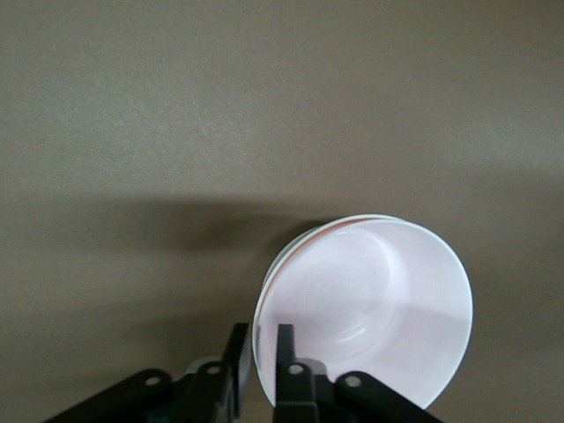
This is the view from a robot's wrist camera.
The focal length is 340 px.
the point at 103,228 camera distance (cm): 18.8
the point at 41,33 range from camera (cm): 16.9
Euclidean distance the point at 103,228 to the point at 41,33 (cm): 10.2
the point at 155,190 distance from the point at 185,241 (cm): 3.3
